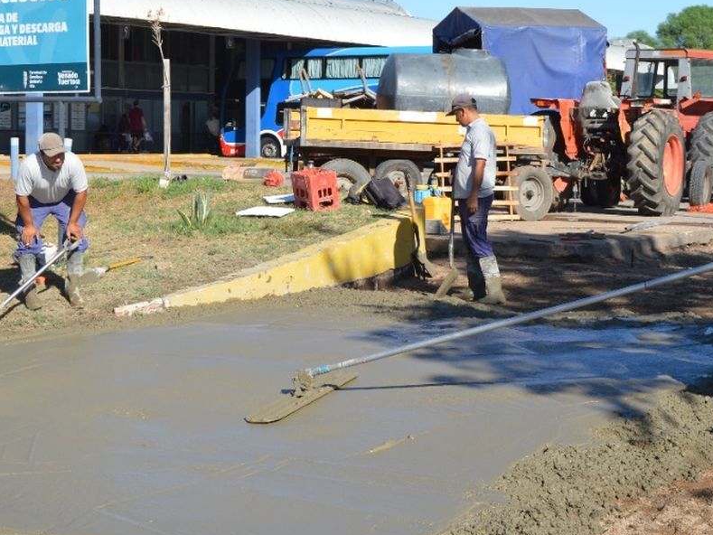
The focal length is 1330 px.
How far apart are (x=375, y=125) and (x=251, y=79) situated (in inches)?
899

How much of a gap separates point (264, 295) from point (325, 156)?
7.07m

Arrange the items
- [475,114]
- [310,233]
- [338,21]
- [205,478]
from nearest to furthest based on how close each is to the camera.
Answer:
[205,478] → [475,114] → [310,233] → [338,21]

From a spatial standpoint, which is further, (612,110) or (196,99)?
(196,99)

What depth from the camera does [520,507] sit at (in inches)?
220

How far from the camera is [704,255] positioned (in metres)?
16.4

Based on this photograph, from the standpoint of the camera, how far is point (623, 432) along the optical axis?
669 centimetres

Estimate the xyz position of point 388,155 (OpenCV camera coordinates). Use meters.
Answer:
(0.43, -1.51, 17.92)

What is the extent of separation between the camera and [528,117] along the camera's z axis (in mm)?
18383

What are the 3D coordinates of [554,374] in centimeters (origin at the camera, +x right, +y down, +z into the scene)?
(117, 63, 789)

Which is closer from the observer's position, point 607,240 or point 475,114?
point 475,114

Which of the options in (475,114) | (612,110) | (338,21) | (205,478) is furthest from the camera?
(338,21)

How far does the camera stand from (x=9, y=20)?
1391 centimetres

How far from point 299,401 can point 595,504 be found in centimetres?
196

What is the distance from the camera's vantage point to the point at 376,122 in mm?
17656

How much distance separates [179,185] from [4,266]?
4.97m

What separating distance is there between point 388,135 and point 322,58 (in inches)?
868

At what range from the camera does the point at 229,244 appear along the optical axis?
1266cm

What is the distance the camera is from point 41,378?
8052mm

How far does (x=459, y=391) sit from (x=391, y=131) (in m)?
10.5

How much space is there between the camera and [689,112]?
71.0 ft

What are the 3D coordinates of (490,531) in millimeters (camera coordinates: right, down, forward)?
(528, 1043, 5292)
